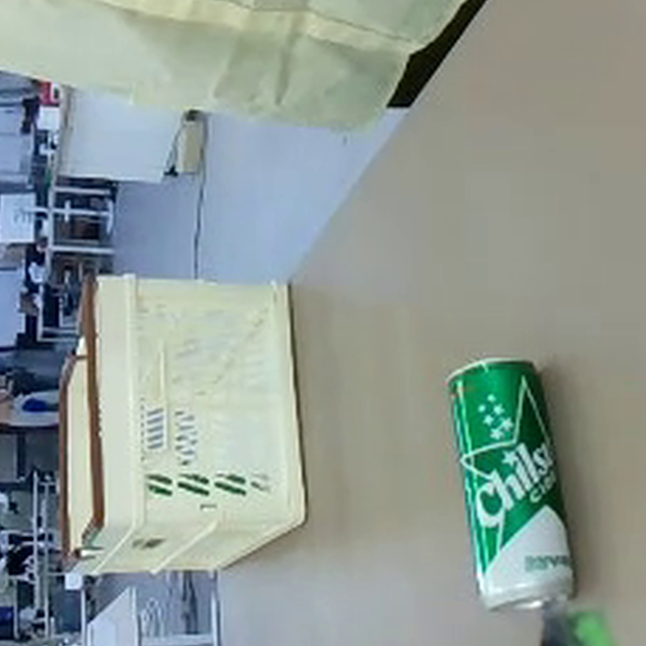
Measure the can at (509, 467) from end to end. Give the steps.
Actual span ≈ 13.3 cm
Endpoints: (493, 362), (530, 605)
Span in pixels = √((530 - 493)² + (605 - 362)²) = 246 px
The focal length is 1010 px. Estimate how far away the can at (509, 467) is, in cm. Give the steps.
Depth = focal length × actual span / span in pixels = 1010 × 13.3 / 246 = 54.6 cm
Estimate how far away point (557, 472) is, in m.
0.55
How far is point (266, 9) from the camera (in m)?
0.67
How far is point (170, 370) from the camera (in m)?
0.97
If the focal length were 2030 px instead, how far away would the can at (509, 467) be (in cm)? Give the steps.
Depth = focal length × actual span / span in pixels = 2030 × 13.3 / 246 = 109.8 cm
